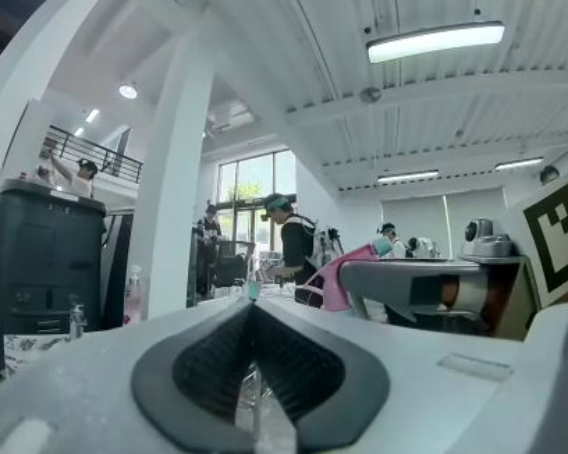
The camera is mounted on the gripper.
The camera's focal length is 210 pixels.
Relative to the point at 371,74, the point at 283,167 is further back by 4.39 metres.
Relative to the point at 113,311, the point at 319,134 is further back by 2.00 metres.
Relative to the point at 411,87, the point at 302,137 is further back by 1.06 metres.
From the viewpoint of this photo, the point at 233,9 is 1.05 metres away.
